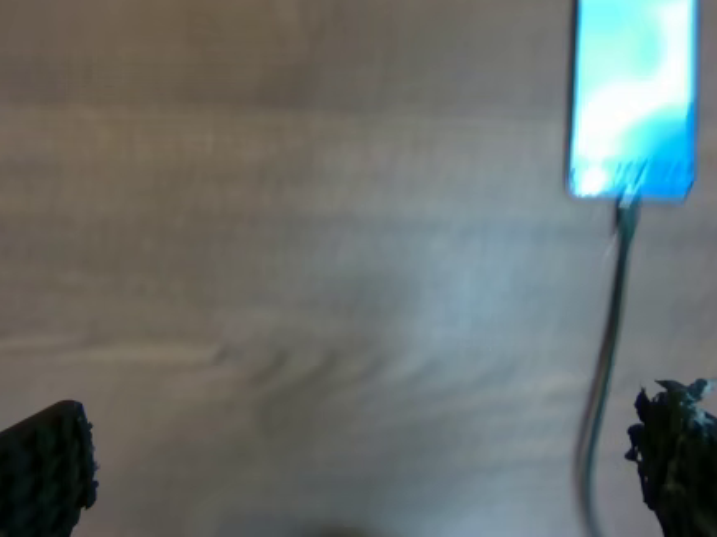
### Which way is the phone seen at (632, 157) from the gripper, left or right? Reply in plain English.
Going by the photo, right.

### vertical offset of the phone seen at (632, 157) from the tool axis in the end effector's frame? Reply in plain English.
Shift 2.8 centimetres down.

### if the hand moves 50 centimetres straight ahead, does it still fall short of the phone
nope

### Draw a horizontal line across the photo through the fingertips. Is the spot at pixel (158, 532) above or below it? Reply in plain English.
In the photo, the spot at pixel (158, 532) is below the fingertips.

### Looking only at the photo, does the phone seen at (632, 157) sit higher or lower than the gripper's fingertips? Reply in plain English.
The phone seen at (632, 157) is higher in the photo.

